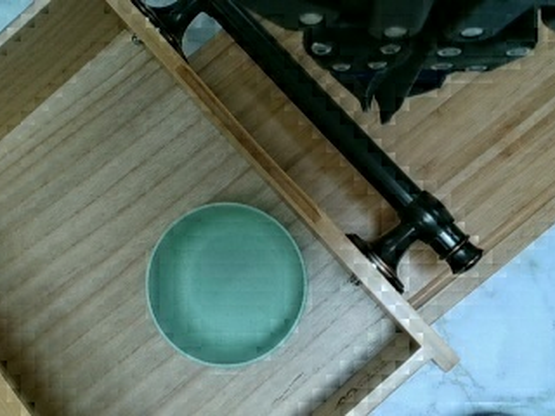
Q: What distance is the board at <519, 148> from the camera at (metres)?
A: That's 0.42m.
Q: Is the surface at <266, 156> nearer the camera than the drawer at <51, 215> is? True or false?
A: True.
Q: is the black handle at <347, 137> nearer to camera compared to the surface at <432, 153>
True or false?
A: True.
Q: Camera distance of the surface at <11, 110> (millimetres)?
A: Roughly 432mm.
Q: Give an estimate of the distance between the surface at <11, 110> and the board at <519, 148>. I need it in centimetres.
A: approx 41cm
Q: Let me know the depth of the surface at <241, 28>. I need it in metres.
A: The depth is 0.38m.
